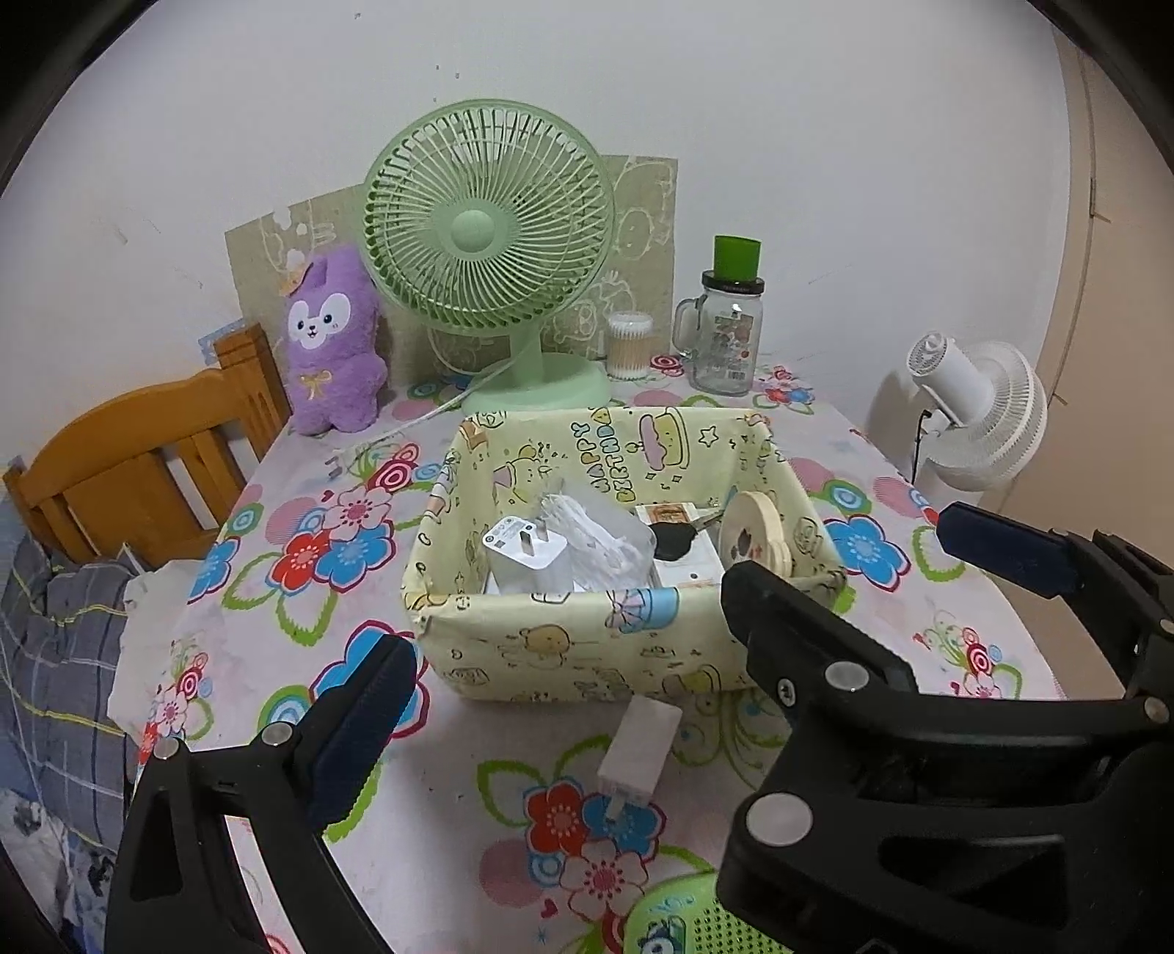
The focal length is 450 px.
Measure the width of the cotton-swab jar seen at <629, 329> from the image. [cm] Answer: 5.5
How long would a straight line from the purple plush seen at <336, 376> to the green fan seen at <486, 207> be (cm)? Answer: 27.6
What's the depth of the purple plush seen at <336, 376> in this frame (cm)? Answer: 43.6
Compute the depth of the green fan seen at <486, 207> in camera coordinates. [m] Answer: 0.273
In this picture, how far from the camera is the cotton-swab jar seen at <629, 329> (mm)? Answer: 505
